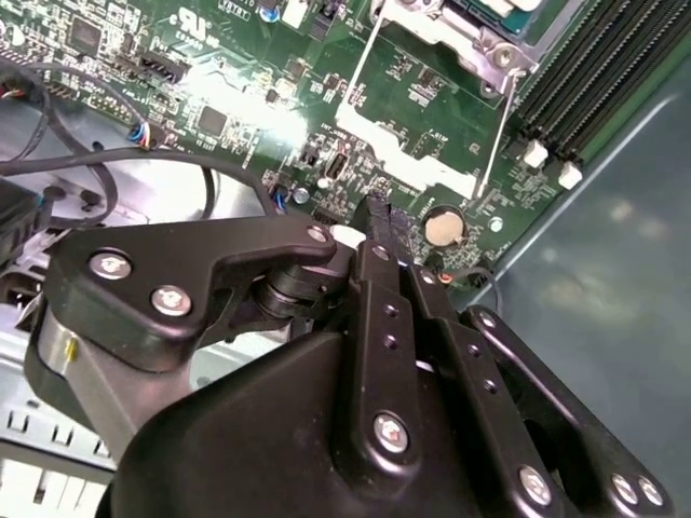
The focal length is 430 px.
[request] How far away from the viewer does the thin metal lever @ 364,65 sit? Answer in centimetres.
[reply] 18.1 centimetres
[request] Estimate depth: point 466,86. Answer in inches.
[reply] 7.3 inches
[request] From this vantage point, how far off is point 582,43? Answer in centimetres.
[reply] 17.3 centimetres
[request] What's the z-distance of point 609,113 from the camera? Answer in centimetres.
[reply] 18.6 centimetres
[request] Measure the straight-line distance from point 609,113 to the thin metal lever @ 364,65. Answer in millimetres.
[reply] 110 millimetres
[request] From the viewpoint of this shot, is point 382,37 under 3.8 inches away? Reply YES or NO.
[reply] NO
